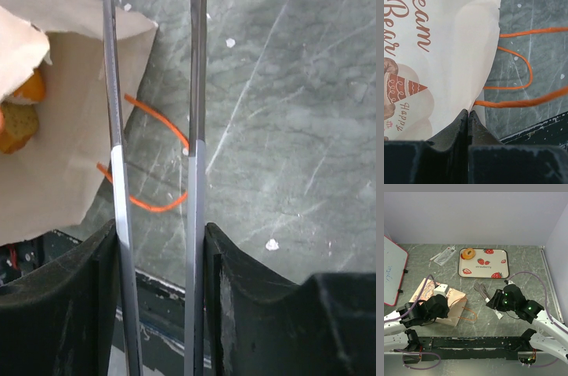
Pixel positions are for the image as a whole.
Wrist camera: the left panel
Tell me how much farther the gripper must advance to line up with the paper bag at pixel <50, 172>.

16.4 centimeters

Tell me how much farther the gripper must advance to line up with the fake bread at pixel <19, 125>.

18.5 centimeters

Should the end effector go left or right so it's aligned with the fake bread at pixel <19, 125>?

left

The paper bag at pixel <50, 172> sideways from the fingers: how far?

left by 13.1 centimeters

